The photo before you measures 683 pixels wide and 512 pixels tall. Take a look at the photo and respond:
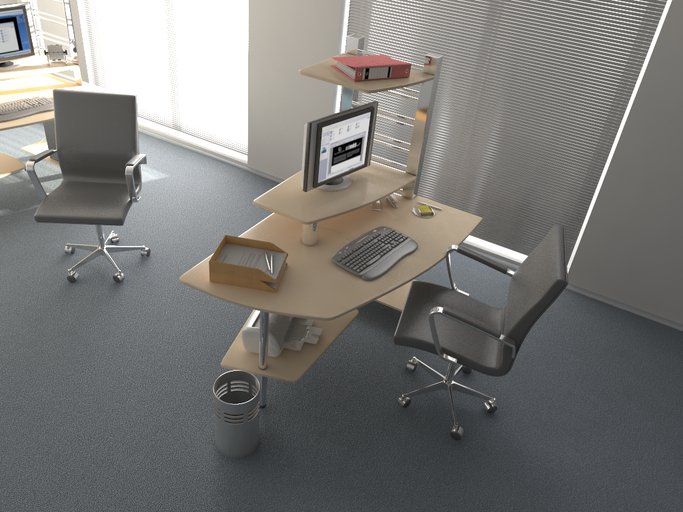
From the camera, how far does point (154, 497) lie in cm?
257

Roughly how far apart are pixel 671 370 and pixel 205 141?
13.8 feet

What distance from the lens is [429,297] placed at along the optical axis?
304cm

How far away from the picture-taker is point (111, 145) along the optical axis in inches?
145

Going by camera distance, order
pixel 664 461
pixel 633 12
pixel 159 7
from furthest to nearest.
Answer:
pixel 159 7 > pixel 633 12 > pixel 664 461

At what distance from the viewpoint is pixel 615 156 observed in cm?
365

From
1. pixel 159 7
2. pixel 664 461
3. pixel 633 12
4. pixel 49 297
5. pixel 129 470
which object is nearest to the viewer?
pixel 129 470

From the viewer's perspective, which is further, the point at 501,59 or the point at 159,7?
the point at 159,7

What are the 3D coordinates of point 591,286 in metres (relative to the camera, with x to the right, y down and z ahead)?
(1.74, 0.21, 4.11)

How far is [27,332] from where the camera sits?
10.9ft

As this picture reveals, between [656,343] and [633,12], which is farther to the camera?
[656,343]

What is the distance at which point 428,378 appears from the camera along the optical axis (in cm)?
333

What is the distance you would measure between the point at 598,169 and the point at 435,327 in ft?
6.19

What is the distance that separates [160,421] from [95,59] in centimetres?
416

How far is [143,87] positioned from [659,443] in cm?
499

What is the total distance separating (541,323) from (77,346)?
281 cm

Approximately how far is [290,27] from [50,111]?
1799 mm

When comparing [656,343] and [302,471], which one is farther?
[656,343]

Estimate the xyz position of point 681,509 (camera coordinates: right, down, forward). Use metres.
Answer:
(1.60, 1.19, 2.78)

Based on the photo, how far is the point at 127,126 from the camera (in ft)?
12.0

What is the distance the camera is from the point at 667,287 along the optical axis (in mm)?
3851

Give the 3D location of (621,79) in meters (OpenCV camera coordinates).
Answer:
(1.66, -1.04, 3.50)

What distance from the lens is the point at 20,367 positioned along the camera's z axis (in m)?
3.11
